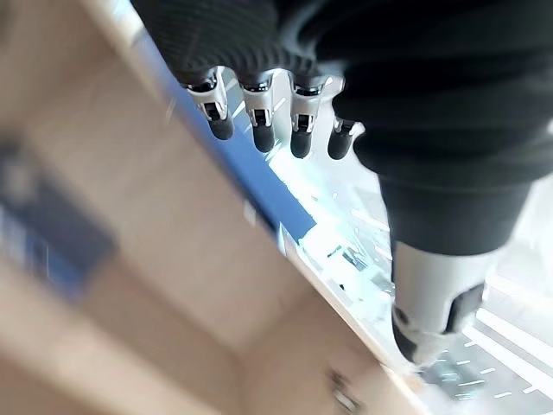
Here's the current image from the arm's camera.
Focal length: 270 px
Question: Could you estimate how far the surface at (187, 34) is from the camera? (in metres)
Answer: 0.068 metres.

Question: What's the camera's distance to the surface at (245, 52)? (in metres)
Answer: 0.073 metres.

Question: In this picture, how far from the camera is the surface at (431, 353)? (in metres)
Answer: 0.081 metres.

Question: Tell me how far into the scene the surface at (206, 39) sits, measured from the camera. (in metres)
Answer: 0.069 metres.

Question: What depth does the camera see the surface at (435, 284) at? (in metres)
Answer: 0.069 metres.

